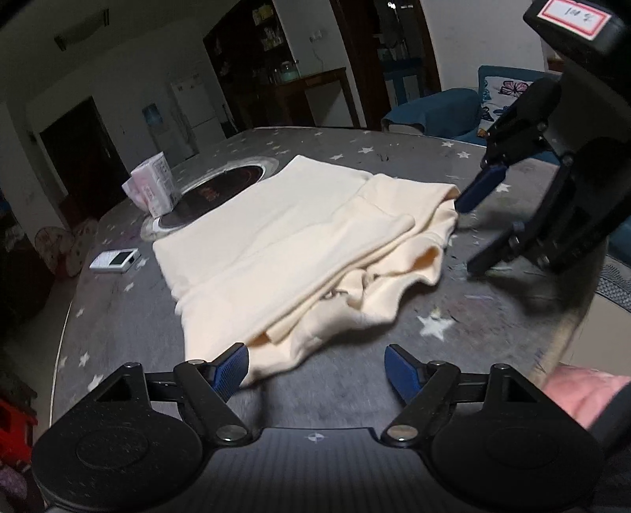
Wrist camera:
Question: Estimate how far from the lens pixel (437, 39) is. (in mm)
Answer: 1349 mm

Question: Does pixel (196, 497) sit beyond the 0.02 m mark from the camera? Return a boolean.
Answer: True

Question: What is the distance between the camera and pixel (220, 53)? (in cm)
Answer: 346.1 cm

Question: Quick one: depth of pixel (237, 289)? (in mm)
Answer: 239 mm

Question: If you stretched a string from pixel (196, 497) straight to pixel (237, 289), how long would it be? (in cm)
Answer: 20.8 cm

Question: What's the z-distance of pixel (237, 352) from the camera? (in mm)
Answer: 132 mm

